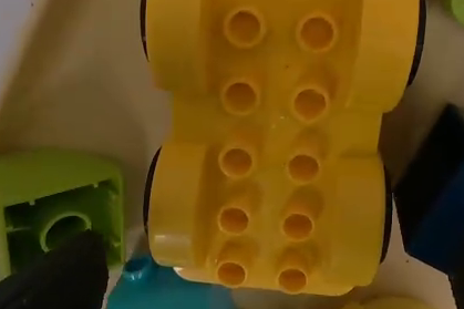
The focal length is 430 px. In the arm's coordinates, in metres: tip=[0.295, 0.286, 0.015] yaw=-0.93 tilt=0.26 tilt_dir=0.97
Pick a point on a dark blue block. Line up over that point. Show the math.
Dark blue block: pixel (454, 178)
Going straight down, the gripper lands at: (281, 233)
Offset right in the picture ≈ 0.040 m
Offset up in the picture ≈ 0.014 m
Picture right, in the arm's axes = (cos(yaw), sin(yaw)) = (cos(-0.93), sin(-0.93)) = (0.598, -0.802)
Picture up, in the arm's axes = (-sin(yaw), cos(yaw)) = (0.802, 0.598)
Move = offset right × picture right + offset up × picture up = 0.040 × (0.598, -0.802) + 0.014 × (0.802, 0.598) = (0.035, -0.024) m
Goal = tip + move = (0.295, 0.286) + (0.035, -0.024) = (0.330, 0.262) m
Distance to move = √(0.035² + (-0.024)²) = 0.042 m
Lined up before the move (within 0.02 m)? 0.042 ≥ 0.02, so no
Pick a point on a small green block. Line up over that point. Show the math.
Small green block: pixel (58, 206)
Going straight down, the gripper lands at: (281, 233)
Offset right in the picture ≈ -0.063 m
Offset up in the picture ≈ -0.001 m
Picture right, in the arm's axes = (cos(yaw), sin(yaw)) = (cos(-0.93), sin(-0.93)) = (0.598, -0.802)
Picture up, in the arm's axes = (-sin(yaw), cos(yaw)) = (0.802, 0.598)
Move = offset right × picture right + offset up × picture up = -0.063 × (0.598, -0.802) + (-0.001) × (0.802, 0.598) = (-0.038, 0.050) m
Goal = tip + move = (0.295, 0.286) + (-0.038, 0.050) = (0.257, 0.336) m
Distance to move = √((-0.038)² + 0.050²) = 0.063 m
Lined up before the move (within 0.02 m)? 0.063 ≥ 0.02, so no
